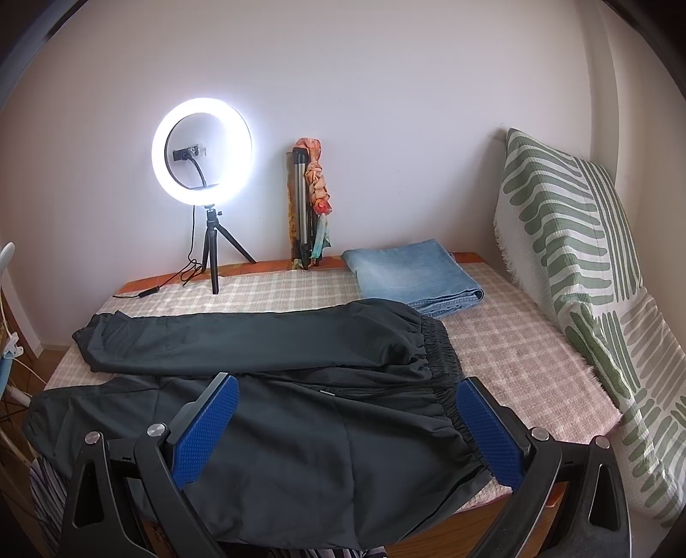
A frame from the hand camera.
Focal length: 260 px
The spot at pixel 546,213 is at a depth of 49.1cm.
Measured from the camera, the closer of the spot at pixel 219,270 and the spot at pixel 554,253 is the spot at pixel 554,253.
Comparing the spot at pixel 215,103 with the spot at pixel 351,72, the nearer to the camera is the spot at pixel 215,103.
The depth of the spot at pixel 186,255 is 66.2cm.
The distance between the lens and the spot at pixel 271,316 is 46.0cm.
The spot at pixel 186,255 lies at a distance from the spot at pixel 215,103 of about 44.3cm.
